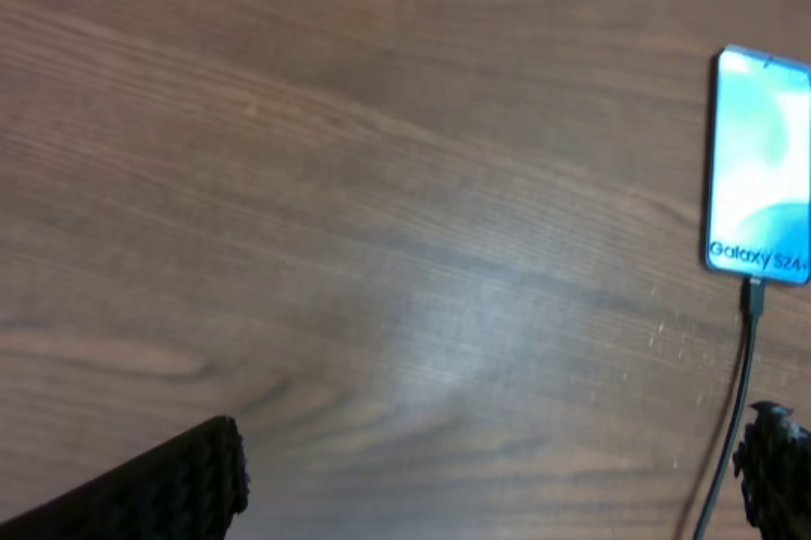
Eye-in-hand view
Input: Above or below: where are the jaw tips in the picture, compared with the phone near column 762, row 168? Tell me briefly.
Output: In the picture, the jaw tips are below the phone near column 762, row 168.
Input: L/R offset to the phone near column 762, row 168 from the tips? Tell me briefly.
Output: 18.8 cm to the right.
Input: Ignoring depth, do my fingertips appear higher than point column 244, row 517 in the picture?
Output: Yes.
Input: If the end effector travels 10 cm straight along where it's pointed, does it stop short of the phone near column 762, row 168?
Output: yes
